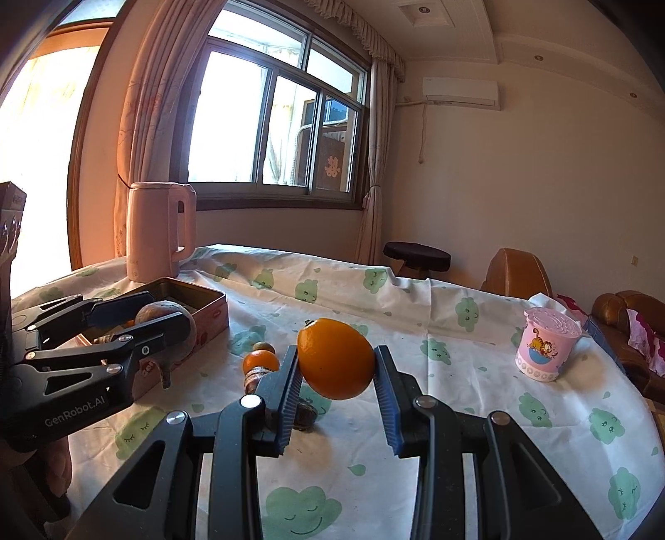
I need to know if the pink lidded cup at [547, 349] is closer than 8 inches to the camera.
no
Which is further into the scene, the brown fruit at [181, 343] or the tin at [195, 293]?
tin
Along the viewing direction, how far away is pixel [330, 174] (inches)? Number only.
83.8
